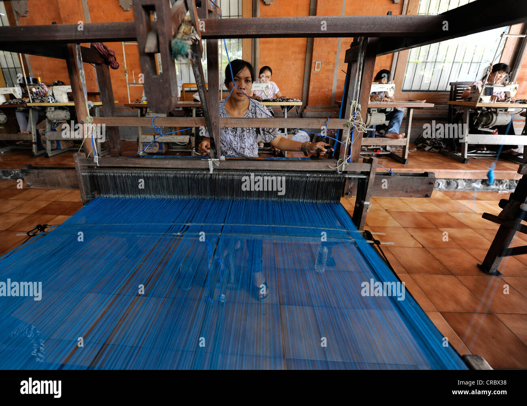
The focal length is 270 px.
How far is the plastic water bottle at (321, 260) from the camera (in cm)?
123.5
